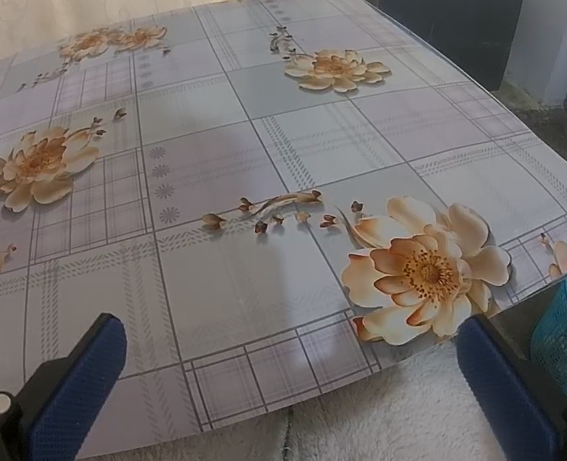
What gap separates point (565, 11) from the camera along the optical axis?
36.99 inches

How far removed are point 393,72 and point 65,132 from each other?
0.34 metres

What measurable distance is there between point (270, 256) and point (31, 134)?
289mm

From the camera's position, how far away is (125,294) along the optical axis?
9.23 inches

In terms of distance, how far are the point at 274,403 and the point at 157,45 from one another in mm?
446

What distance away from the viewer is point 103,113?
0.37 meters

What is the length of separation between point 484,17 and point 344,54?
89.5cm

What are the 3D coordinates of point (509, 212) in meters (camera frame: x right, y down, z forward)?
(0.166, -0.011, 0.269)

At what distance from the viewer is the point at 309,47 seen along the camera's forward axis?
445 mm

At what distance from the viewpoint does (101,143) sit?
33.4 centimetres

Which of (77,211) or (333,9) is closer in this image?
(77,211)

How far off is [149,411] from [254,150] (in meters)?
0.21

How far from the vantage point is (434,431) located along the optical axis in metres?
0.19

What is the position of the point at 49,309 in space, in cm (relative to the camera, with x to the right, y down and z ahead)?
(-14.7, 5.1, 22.5)

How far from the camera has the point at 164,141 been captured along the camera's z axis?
1.085 feet

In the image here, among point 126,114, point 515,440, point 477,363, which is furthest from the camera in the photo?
point 126,114

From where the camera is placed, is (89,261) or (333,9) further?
(333,9)

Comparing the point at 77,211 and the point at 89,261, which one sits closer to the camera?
the point at 89,261

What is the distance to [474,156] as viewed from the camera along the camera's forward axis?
12.29 inches

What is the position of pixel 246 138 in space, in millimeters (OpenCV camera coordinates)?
(-30, -75, 331)

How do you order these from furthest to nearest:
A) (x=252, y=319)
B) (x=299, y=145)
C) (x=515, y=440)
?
(x=299, y=145)
(x=252, y=319)
(x=515, y=440)

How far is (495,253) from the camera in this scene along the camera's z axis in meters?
0.24

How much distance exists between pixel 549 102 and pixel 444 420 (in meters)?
1.41
